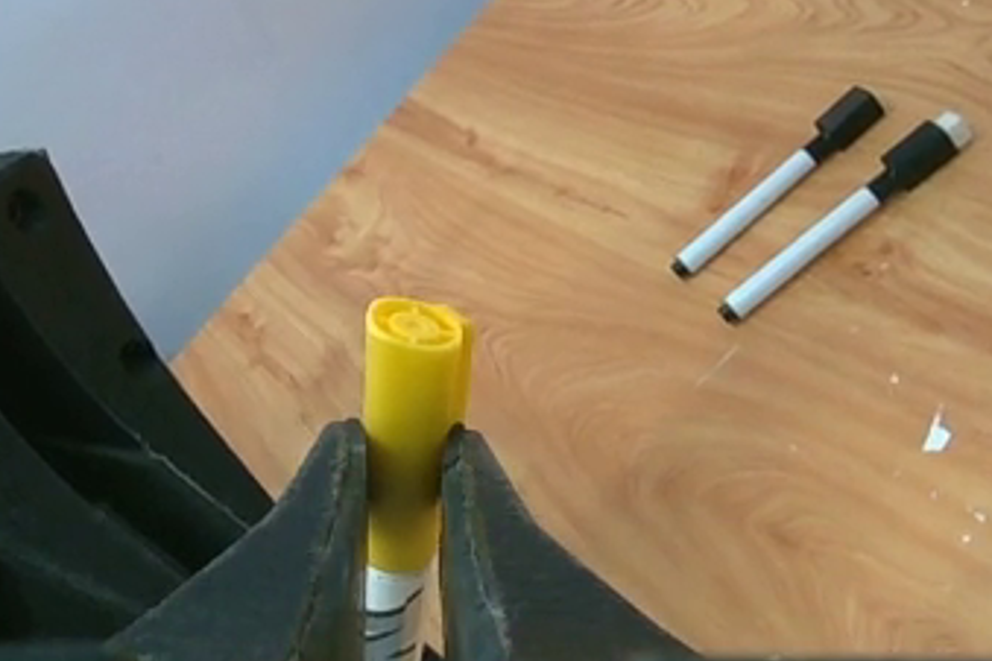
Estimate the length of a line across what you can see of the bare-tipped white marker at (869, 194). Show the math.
Actual span ≈ 11.0 cm
Endpoints: (723, 311), (963, 119)
Span in pixels = √((963 − 723)² + (311 − 119)²) = 307 px
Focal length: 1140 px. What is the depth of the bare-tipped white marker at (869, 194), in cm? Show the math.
Depth = focal length × actual span / span in pixels = 1140 × 11.0 / 307 = 40.8 cm
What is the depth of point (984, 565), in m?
0.32
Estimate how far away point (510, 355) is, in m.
0.52
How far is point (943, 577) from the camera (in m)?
0.33
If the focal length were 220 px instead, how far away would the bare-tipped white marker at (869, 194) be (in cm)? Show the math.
Depth = focal length × actual span / span in pixels = 220 × 11.0 / 307 = 7.9 cm
